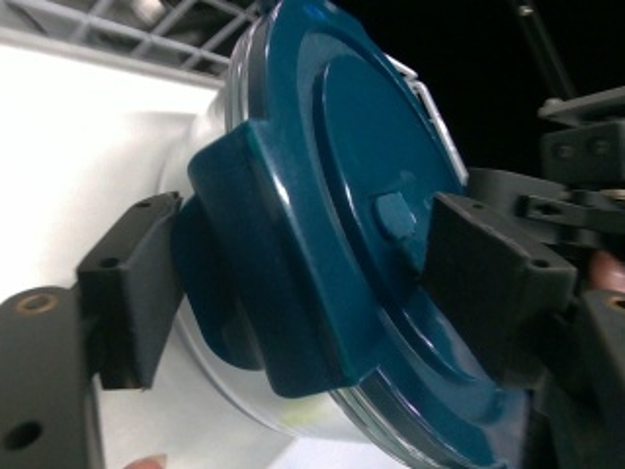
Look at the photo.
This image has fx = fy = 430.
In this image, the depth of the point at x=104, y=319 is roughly 3 in.
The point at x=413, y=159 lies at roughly 5 in from the camera.
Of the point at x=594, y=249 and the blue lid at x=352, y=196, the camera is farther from the point at x=594, y=249.
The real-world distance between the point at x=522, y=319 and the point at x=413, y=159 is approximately 3 in.
